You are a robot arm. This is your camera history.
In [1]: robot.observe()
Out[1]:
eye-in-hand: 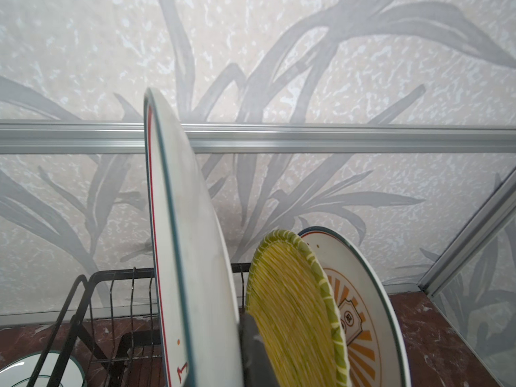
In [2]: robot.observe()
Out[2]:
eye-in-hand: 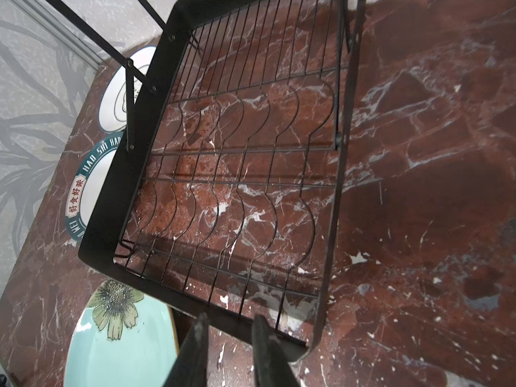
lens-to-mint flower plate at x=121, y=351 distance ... 26.7 centimetres
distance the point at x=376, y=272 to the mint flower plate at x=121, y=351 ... 30.6 centimetres
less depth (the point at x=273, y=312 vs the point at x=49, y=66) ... the point at x=273, y=312
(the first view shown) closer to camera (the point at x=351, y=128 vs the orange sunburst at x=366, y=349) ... the orange sunburst at x=366, y=349
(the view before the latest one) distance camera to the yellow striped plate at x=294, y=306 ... 21.9 centimetres
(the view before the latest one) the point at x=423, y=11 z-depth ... 30.7 centimetres
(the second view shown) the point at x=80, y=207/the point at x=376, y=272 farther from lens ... the point at x=80, y=207
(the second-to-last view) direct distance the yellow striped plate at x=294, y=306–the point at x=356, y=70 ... 29.2 centimetres
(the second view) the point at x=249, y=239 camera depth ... 25.9 centimetres
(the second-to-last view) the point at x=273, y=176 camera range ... 39.6 centimetres
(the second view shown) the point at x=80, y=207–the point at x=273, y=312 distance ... 41.5 centimetres
